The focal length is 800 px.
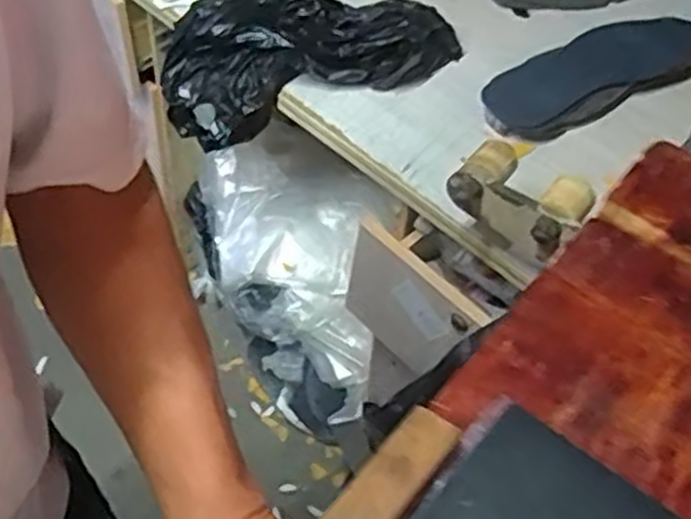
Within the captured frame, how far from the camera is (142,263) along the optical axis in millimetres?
412

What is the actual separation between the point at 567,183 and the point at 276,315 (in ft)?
2.26

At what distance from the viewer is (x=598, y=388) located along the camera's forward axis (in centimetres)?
58.7

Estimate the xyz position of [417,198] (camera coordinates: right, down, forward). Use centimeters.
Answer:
(7.8, -6.8, 89.1)

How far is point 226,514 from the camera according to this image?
39.8 cm

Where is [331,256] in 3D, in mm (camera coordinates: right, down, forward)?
(-25, -6, 1326)

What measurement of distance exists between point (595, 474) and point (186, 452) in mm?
280

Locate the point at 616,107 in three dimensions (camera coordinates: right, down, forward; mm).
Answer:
(313, -179, 962)

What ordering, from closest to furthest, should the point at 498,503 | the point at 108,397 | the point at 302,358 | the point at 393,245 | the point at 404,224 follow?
the point at 108,397 → the point at 498,503 → the point at 393,245 → the point at 404,224 → the point at 302,358

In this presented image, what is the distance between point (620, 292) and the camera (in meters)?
0.64

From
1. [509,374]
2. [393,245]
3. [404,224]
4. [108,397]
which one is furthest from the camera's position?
[404,224]

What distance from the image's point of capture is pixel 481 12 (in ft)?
3.61

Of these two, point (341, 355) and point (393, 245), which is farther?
point (341, 355)

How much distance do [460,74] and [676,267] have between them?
0.45 meters

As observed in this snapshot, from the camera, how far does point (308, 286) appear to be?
132.0 centimetres

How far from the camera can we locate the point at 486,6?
110.9cm

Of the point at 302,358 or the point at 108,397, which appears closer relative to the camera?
the point at 108,397

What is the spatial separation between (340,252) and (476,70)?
0.42m

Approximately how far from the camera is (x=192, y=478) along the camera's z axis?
1.305ft

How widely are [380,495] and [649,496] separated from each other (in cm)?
17.1

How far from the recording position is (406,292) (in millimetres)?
903

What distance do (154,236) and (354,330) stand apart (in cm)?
89.9

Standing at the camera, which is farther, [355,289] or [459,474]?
[355,289]
